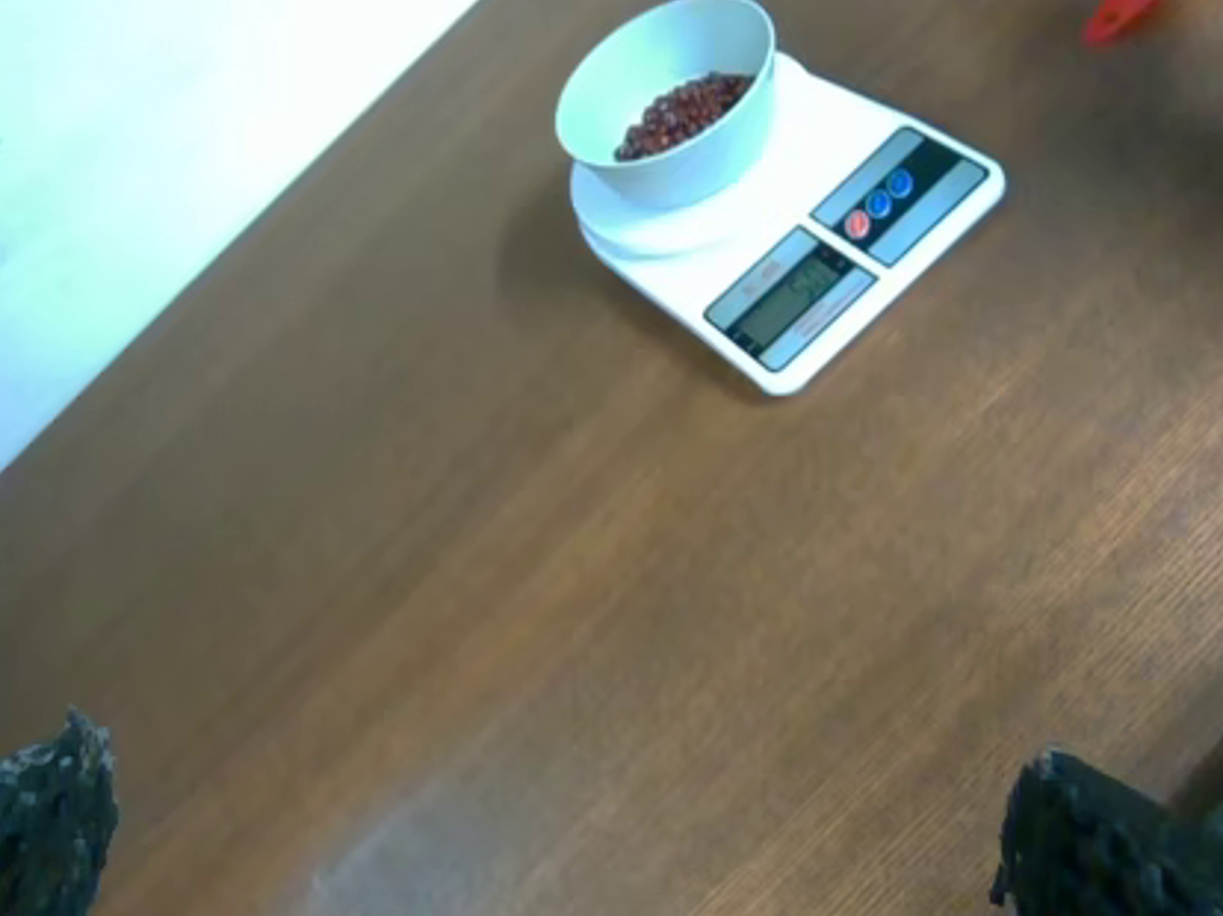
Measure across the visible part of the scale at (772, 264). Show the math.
Physical span ≈ 15.4 cm
Edges: (660, 303), (874, 100)
Span in pixels = √((874 - 660)² + (303 - 100)²) = 295 px
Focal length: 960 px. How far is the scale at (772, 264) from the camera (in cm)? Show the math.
Distance from the camera = focal length × physical span / span in pixels = 960 × 15.4 / 295 = 50.1 cm
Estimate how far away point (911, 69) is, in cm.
53.1
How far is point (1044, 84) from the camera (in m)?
0.482
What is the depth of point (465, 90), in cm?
73.9
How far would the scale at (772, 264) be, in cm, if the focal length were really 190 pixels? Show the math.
Distance from the camera = focal length × physical span / span in pixels = 190 × 15.4 / 295 = 9.9 cm
